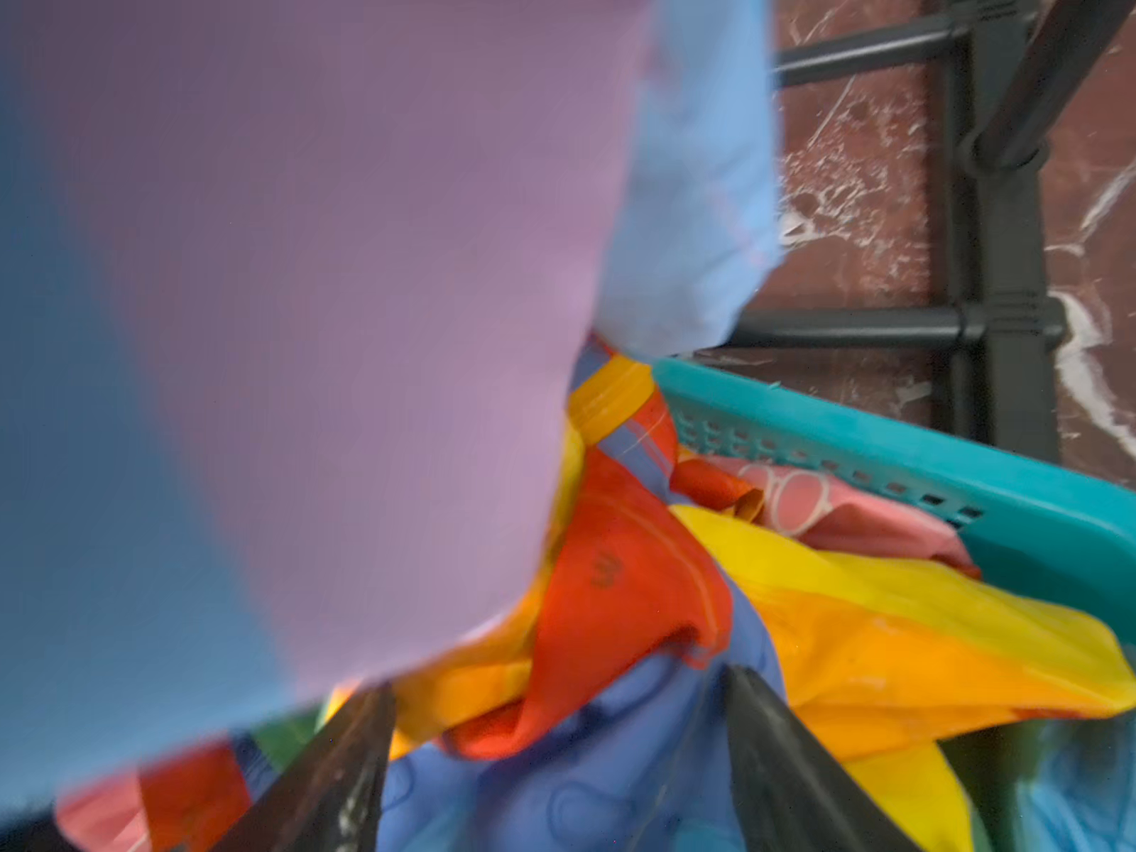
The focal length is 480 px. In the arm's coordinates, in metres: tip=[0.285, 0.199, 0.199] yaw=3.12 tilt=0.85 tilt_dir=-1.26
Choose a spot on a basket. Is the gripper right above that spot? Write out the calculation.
Basket: at (1067, 539)
Going straight down, the gripper lands at: (561, 691)
Offset right in the picture ≈ 0.125 m
Offset up in the picture ≈ 0.033 m
Picture right, in the arm's axes = (cos(yaw), sin(yaw)) = (cos(3.12), sin(3.12)) = (-1.000, 0.022)
Picture up, in the arm's axes = (-sin(yaw), cos(yaw)) = (-0.022, -1.000)
Move = offset right × picture right + offset up × picture up = 0.125 × (-1.000, 0.022) + 0.033 × (-0.022, -1.000) = (-0.126, -0.030) m
Target = tip + move = (0.285, 0.199) + (-0.126, -0.030) = (0.159, 0.169) m
Distance to move = √((-0.126)² + (-0.030)²) = 0.130 m
Lined up (within 0.02 m)? 0.130 ≥ 0.02, so no
